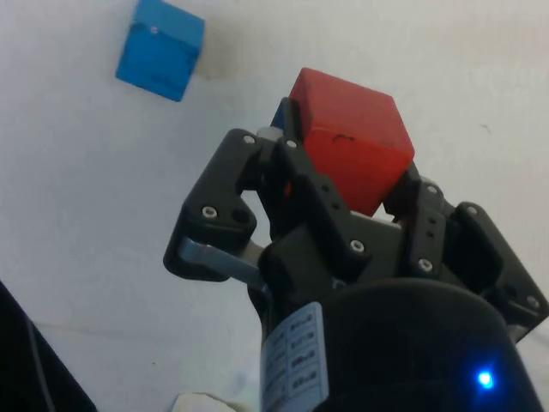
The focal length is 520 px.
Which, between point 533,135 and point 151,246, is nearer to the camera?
point 533,135

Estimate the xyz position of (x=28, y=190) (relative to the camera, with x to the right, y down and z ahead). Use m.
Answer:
(-0.240, -0.024, 0.511)

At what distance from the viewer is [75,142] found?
1.560 ft

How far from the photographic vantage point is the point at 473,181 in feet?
1.74

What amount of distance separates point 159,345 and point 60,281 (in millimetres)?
165

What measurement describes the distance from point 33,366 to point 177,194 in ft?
0.95

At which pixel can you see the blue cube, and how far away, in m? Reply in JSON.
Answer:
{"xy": [160, 49], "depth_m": 0.367}

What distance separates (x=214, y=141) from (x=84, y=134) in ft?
0.38

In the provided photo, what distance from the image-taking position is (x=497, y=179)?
0.53m

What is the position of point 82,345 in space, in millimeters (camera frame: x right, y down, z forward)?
(-256, 172, 695)

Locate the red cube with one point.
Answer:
[352, 147]

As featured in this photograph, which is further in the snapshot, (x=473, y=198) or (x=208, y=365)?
(x=208, y=365)

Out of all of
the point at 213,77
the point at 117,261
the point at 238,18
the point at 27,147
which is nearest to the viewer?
the point at 238,18

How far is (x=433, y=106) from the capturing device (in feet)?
1.53

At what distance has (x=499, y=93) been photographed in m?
0.46

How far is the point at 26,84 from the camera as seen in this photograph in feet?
1.43

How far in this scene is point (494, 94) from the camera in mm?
463

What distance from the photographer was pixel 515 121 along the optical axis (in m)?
0.48

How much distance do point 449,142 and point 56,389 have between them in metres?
0.60
